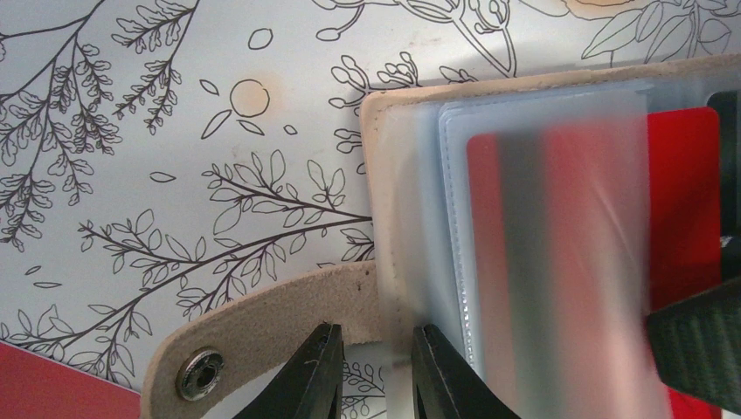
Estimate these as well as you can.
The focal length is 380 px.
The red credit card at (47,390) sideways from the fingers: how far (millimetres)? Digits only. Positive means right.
-81
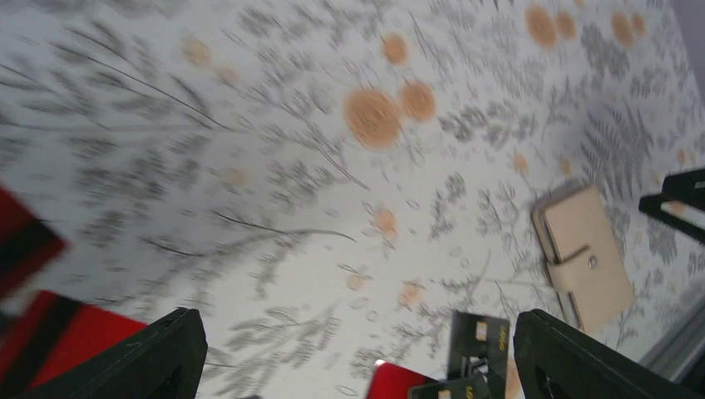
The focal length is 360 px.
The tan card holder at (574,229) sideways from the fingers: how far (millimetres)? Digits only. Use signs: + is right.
169
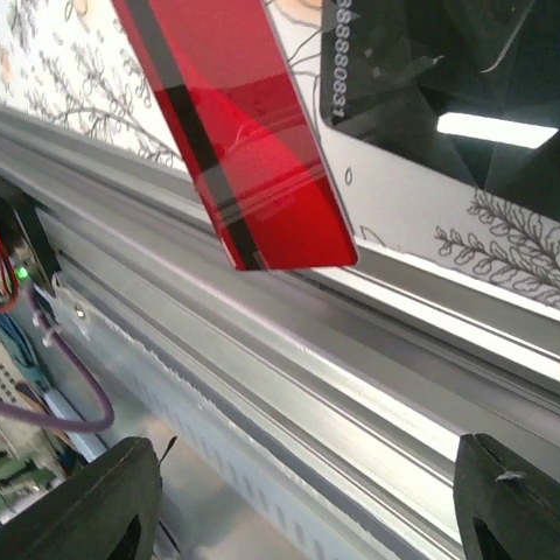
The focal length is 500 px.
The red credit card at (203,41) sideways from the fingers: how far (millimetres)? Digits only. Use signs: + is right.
-25
